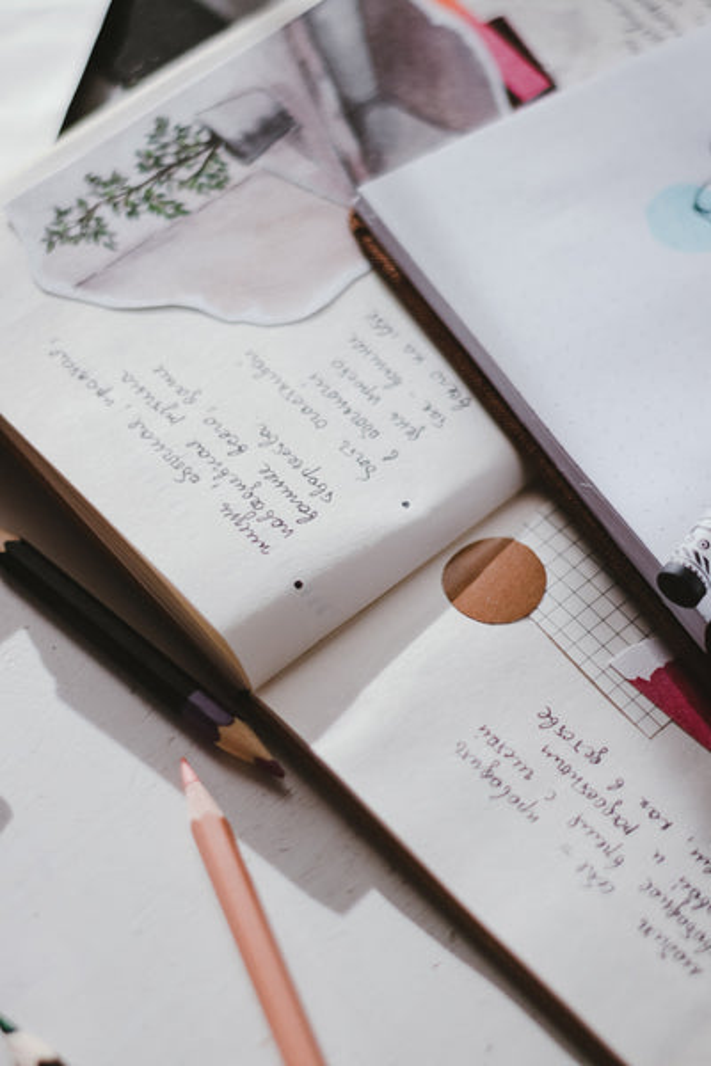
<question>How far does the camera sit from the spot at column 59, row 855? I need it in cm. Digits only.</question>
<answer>26</answer>
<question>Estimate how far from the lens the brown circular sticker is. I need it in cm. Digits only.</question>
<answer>28</answer>
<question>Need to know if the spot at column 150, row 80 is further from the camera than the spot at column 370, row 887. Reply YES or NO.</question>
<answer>YES.</answer>
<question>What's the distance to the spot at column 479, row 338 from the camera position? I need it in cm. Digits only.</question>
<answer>29</answer>
